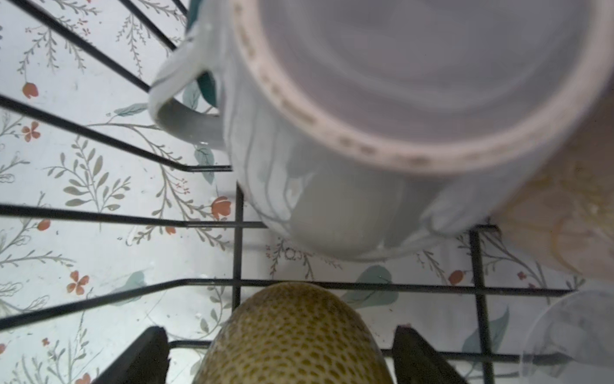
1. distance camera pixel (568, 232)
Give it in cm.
Approx. 10.7 centimetres
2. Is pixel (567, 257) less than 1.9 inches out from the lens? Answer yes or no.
No
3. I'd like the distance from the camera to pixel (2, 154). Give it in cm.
Approx. 16.2 centimetres
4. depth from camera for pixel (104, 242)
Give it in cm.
Approx. 15.7 centimetres
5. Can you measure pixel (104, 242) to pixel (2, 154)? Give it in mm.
Approx. 87 millimetres
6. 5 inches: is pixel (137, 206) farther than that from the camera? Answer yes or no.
Yes
